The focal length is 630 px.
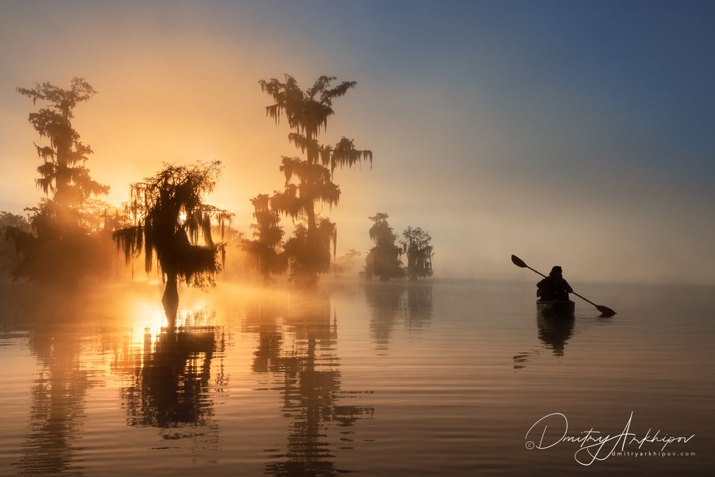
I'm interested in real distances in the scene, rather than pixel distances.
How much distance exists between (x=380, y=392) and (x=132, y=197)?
757 inches

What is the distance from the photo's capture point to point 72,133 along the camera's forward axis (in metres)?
49.9

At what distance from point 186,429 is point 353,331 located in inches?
498

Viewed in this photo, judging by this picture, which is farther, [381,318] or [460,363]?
[381,318]

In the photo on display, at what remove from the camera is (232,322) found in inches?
961

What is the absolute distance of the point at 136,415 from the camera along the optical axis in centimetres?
818

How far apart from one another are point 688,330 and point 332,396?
16395mm

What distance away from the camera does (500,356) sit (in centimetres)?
1380

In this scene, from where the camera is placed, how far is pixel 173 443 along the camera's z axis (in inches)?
267

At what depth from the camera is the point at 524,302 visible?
42094 mm

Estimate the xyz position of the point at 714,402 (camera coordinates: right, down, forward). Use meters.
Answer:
(4.99, 2.29, 8.84)

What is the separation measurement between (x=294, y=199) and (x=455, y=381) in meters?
42.5

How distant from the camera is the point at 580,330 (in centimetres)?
2089

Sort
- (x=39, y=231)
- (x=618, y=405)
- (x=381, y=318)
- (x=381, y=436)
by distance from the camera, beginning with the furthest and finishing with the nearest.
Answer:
1. (x=39, y=231)
2. (x=381, y=318)
3. (x=618, y=405)
4. (x=381, y=436)

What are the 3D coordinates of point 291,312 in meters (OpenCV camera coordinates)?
(-3.15, 3.49, 29.98)

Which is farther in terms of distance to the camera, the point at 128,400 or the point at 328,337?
the point at 328,337

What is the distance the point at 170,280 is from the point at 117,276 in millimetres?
31463

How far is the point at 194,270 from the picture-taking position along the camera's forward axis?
84.8 feet

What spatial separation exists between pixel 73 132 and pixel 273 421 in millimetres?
48399

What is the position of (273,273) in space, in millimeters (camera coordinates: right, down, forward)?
(-6885, 2867, 52031)

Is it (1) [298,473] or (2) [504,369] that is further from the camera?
(2) [504,369]

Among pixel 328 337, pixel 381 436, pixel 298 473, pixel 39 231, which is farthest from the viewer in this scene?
pixel 39 231

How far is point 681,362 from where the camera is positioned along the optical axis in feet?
42.9
